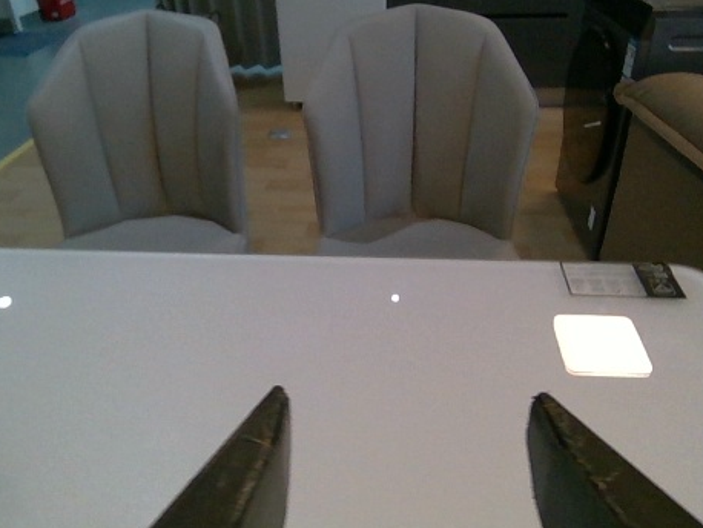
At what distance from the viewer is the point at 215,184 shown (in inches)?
49.96

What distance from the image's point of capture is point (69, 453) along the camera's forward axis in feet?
1.784

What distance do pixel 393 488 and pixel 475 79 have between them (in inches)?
33.03

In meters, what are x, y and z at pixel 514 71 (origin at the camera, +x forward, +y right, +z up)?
(1.100, 0.294, 0.347)

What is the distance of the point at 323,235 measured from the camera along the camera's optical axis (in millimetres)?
1292

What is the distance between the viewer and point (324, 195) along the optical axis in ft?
4.040

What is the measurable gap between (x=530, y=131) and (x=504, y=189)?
121 millimetres

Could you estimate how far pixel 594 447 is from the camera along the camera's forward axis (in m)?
0.082

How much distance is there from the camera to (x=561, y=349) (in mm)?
661

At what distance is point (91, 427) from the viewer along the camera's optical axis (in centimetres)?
57.2

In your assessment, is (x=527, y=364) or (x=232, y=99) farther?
(x=232, y=99)

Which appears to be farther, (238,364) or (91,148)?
(91,148)

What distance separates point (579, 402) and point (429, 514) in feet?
0.672

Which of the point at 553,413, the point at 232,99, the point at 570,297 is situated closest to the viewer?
the point at 553,413

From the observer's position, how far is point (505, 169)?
1.148 metres

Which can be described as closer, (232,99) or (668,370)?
(668,370)

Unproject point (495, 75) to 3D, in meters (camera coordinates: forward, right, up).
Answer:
(1.107, 0.260, 0.341)

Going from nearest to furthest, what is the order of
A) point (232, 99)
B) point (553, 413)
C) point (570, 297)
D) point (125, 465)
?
point (553, 413), point (125, 465), point (570, 297), point (232, 99)

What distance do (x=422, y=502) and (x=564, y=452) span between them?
448 millimetres

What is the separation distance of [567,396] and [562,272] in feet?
0.770

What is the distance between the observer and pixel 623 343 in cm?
66.9

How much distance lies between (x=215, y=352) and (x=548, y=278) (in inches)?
16.64

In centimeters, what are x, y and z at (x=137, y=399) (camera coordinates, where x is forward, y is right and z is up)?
(60.4, -21.2, -13.5)
